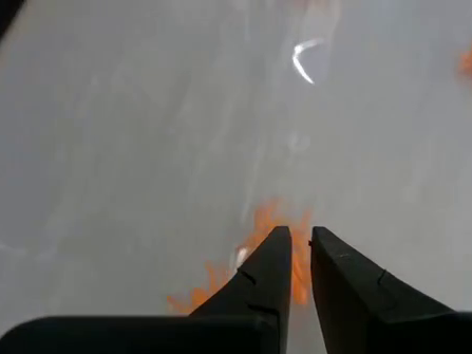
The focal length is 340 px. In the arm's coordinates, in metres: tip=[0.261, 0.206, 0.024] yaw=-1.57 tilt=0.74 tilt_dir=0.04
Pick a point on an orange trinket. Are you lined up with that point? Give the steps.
Orange trinket: pixel (300, 262)
Spot straight below the gripper: (303, 262)
Offset right in the image: about -0.001 m
Offset up in the image: about 0.000 m
Image right, in the arm's axes = (cos(yaw), sin(yaw)) = (cos(-1.57), sin(-1.57)) = (0.001, -1.000)
Image up, in the arm's axes = (-sin(yaw), cos(yaw)) = (1.000, 0.001)
Move = offset right * image right + offset up * image up = -0.001 * (0.001, -1.000) + 0.000 * (1.000, 0.001) = (0.000, 0.001) m
New position = tip + move = (0.261, 0.206) + (0.000, 0.001) = (0.261, 0.207) m
Distance to move = sqrt(0.000^2 + 0.001^2) = 0.001 m
Lined up (within 0.02 m)? 0.001 < 0.02, so yes
